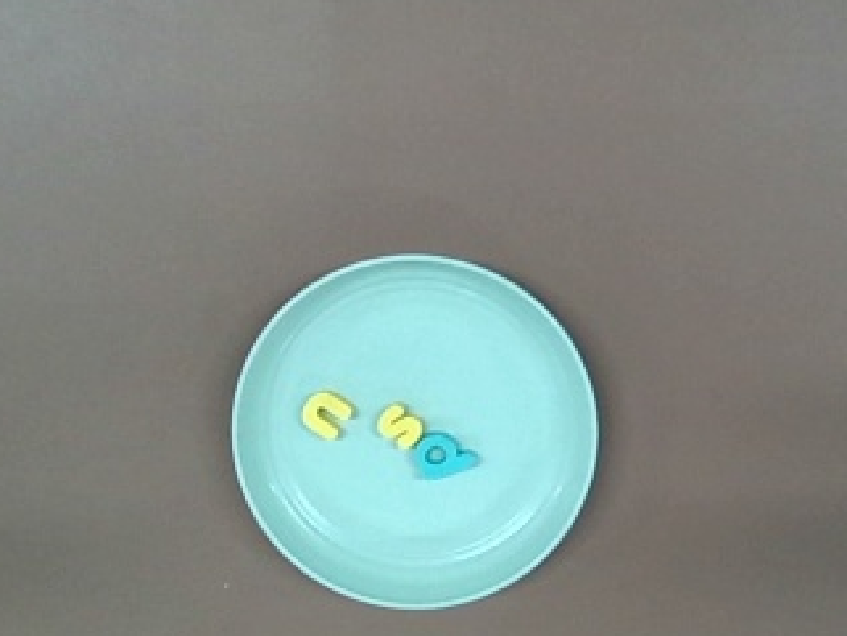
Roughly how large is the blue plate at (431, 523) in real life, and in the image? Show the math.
Real size ≈ 19.9 cm
Opposite edges: (233, 432), (597, 432)
Apparent size = 597 - 233 = 364 px
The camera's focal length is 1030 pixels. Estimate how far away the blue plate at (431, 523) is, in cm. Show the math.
Distance from the camera = focal length * real size / apparent size = 1030 * 19.9 / 364 = 56.3 cm
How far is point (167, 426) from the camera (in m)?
0.581
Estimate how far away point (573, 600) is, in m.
0.595
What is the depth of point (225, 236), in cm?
56.4
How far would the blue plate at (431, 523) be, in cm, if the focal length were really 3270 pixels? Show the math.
Distance from the camera = focal length * real size / apparent size = 3270 * 19.9 / 364 = 178.8 cm
